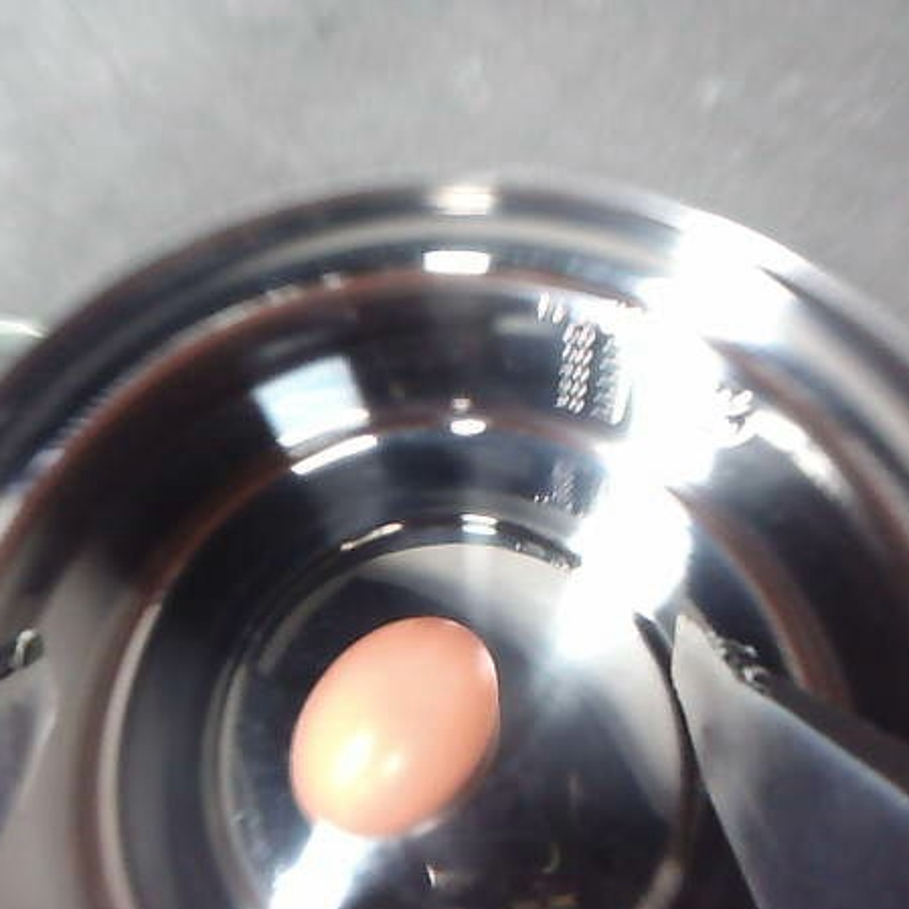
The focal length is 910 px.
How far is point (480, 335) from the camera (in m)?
0.217
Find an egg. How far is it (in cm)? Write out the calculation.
Location: (395, 725)
Endpoints: (311, 823), (478, 638)
Apparent span = √((478 - 311)² + (823 - 638)²) = 249 px
Physical span ≈ 5.9 cm
Distance from the camera = focal length · physical span / apparent span = 910 · 5.9 / 249 = 21.6 cm
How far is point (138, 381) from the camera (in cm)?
20.8
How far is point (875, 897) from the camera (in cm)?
9.2
